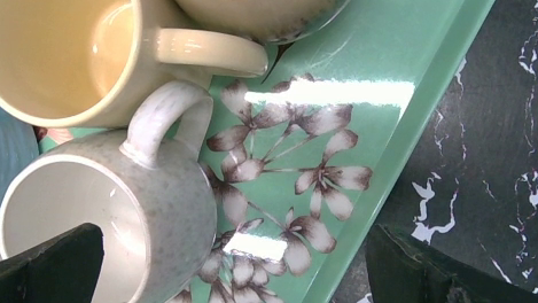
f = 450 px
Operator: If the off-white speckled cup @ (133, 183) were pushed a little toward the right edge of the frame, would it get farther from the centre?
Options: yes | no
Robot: no
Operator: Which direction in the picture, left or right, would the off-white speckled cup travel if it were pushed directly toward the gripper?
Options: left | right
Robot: right
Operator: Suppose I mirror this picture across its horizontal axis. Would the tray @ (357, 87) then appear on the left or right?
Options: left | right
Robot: right
